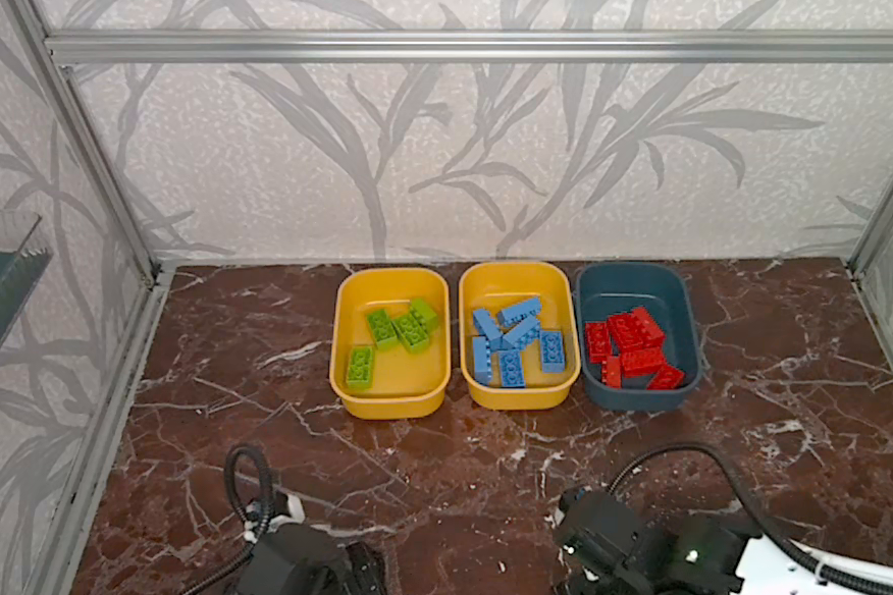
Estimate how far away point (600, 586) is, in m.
0.713
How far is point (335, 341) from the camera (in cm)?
104.9
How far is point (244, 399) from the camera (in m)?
1.067
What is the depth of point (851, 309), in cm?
117.9
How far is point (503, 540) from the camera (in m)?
0.932
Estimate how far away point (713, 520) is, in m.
0.596
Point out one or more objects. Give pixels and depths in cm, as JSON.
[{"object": "teal plastic bin", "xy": [674, 310], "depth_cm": 113.7}]
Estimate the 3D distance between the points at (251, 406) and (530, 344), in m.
0.412
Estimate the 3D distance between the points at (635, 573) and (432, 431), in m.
0.465
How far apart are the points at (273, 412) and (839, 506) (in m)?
0.764
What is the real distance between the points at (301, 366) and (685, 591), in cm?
69.1
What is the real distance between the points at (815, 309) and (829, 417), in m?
0.201
